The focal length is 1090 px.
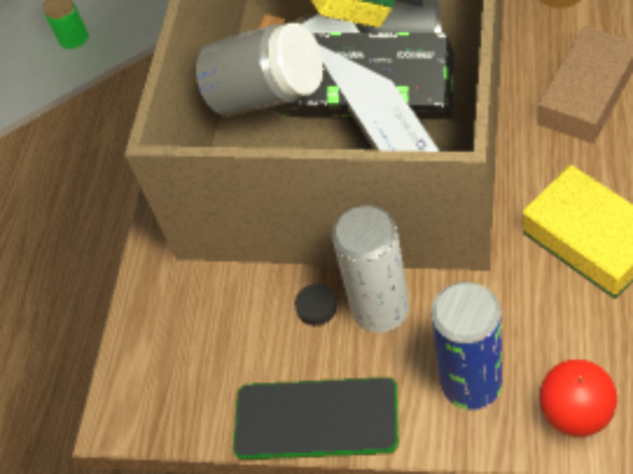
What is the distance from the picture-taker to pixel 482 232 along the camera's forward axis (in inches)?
37.07

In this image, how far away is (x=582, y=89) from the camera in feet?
3.441

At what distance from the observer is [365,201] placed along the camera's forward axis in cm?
92.5

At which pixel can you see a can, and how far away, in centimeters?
(372, 267), 88.0 centimeters

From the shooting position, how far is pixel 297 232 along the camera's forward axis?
0.982 metres

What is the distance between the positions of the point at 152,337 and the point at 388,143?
0.922ft

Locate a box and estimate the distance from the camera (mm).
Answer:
(587, 85), 1051 mm

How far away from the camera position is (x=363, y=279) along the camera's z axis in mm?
895

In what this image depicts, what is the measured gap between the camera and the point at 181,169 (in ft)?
3.021

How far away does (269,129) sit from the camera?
1121mm

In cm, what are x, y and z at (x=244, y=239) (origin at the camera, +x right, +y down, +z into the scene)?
(-6.6, 0.2, 100.5)

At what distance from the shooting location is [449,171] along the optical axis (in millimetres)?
871

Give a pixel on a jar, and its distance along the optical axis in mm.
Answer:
(260, 68), 960 mm

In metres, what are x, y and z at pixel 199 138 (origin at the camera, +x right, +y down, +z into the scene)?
(-0.115, -0.097, 1.078)
